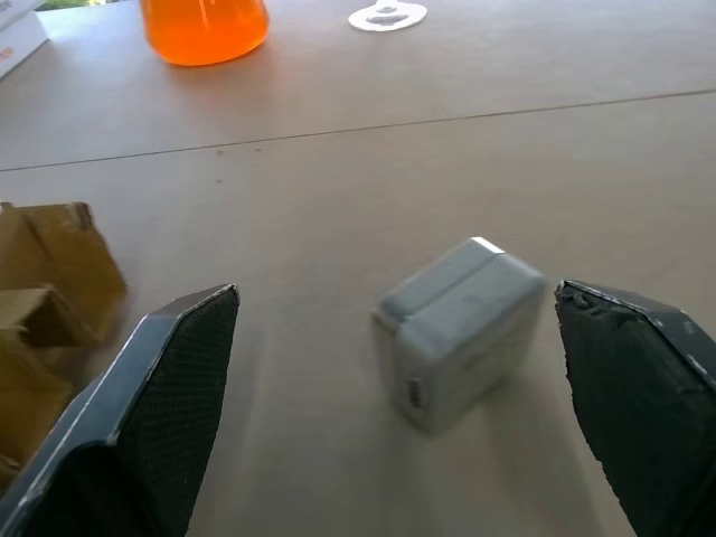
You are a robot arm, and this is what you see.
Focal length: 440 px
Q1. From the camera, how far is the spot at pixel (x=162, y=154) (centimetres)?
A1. Approximately 25.0 cm.

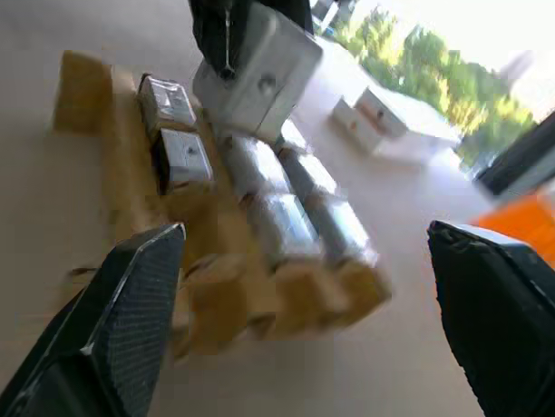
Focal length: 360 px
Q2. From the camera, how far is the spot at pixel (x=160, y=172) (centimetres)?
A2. Approximately 17.3 cm.

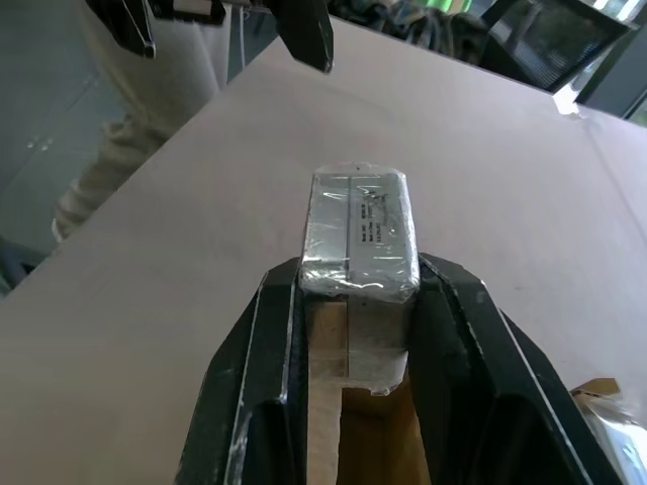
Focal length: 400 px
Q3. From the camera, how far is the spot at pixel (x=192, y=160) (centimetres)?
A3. Approximately 26.7 cm.

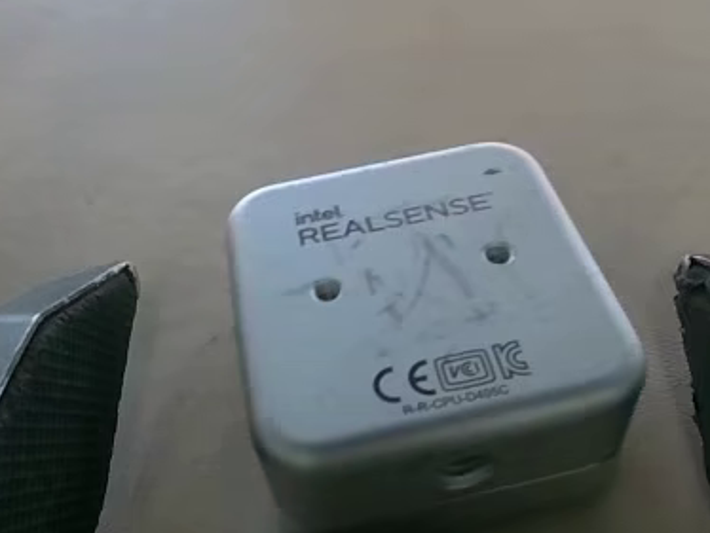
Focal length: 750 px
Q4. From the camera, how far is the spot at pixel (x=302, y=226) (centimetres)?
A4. Approximately 9.3 cm.

